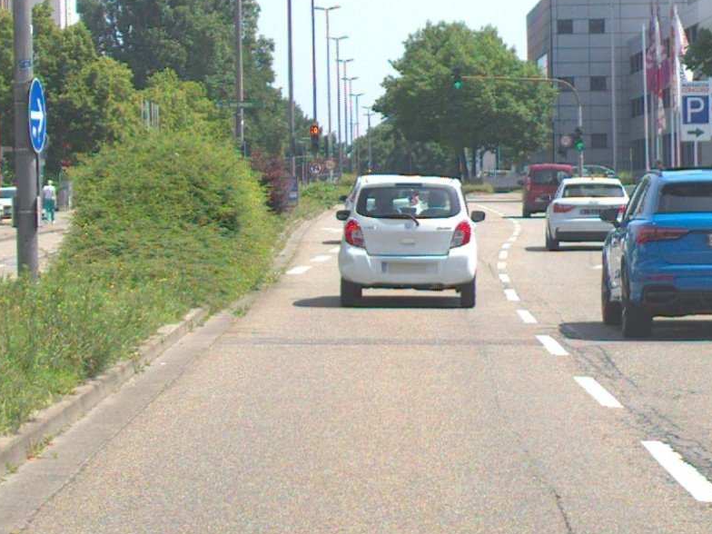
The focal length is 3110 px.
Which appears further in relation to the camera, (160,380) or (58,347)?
(160,380)

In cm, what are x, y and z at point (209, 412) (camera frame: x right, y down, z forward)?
(-96, 95, 2052)

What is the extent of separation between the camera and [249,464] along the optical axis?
55.6ft

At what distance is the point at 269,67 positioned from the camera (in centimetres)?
6201

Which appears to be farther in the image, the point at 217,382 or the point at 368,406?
the point at 217,382

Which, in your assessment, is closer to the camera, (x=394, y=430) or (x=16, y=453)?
(x=16, y=453)

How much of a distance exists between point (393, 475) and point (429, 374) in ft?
27.7

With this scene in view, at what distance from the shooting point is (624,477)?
16.1 m

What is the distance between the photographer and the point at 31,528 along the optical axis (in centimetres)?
1368

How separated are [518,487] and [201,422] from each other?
4.45 m

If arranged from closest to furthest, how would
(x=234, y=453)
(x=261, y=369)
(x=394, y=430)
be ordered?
1. (x=234, y=453)
2. (x=394, y=430)
3. (x=261, y=369)

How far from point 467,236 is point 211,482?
19.9 m

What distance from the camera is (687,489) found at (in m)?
15.6

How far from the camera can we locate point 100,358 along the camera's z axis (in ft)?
69.0

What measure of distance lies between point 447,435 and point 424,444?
733mm

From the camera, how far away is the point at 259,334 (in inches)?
1194

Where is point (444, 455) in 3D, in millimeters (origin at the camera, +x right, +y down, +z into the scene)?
(497, 1052, 17510)

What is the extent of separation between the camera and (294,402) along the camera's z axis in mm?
21382

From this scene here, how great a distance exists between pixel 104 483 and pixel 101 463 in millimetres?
1153

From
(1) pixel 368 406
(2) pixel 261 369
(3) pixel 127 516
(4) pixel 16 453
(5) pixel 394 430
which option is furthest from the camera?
(2) pixel 261 369

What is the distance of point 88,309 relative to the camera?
21.7m

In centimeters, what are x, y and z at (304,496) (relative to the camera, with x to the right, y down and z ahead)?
(-25, 110, 1514)

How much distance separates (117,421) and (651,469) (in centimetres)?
428
